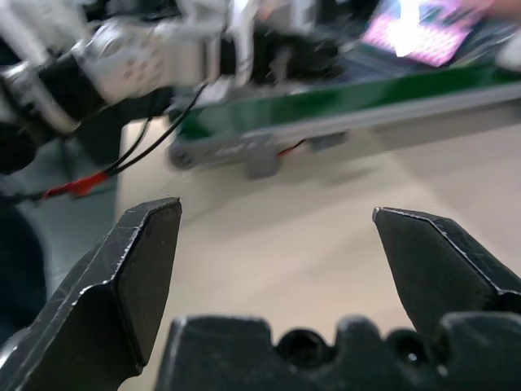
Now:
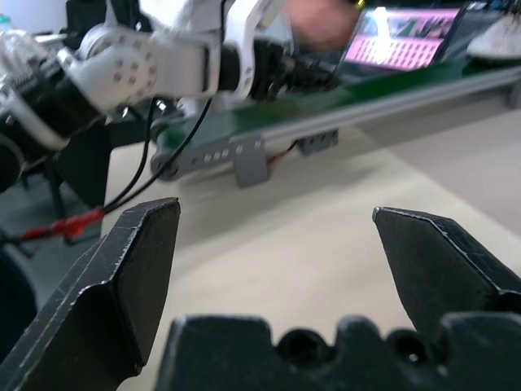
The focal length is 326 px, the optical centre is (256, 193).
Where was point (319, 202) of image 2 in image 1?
[321, 203]
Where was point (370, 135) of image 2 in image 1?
[379, 135]
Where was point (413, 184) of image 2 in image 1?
[412, 194]
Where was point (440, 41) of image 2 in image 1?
[468, 31]
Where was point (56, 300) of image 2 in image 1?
on the gripper
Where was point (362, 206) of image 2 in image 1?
[360, 211]
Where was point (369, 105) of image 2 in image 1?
[381, 109]
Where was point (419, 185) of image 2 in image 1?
[417, 195]
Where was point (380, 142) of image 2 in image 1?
[387, 145]
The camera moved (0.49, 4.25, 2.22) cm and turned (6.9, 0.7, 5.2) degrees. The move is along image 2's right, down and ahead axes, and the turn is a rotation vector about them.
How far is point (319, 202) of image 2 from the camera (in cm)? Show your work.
Same point in image 1: (321, 203)
Lens distortion: small
With the camera's turn undone = (321, 203) rotated by (-6.9, -0.7, -5.2) degrees = (320, 237)
Disparity in y = 237 - 202 = 35 px
Pixels from centre = 237 - 193 = 44 px
Depth = (focal length · move down - pixels from centre · move ahead) / disparity = (326 · 4.25 - 44 · 2.22) / 35 = (1385.5 - 97.68) / 35 = 1287.82 / 35 = 36.8 cm
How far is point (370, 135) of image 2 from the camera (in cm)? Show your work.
Same point in image 1: (379, 135)
Lens distortion: small
With the camera's turn undone = (379, 135) rotated by (-6.9, -0.7, -5.2) degrees = (369, 165)
Disparity in y = 165 - 135 = 30 px
Pixels from centre = 165 - 193 = -28 px
Depth = (focal length · move down - pixels from centre · move ahead) / disparity = (326 · 4.25 - (-28) · 2.22) / 30 = (1385.5 - (-62.16)) / 30 = 1447.66 / 30 = 48.3 cm
